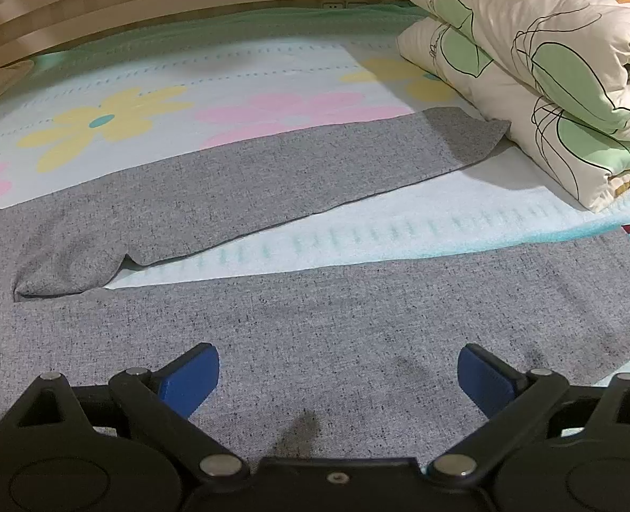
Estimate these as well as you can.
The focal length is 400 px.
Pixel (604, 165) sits 0.369 m from the camera.
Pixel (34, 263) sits 0.313 m from the camera.
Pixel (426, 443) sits 0.203 m from the camera.
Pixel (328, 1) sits 1.084 m from the camera.
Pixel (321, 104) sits 0.593 m from the camera.
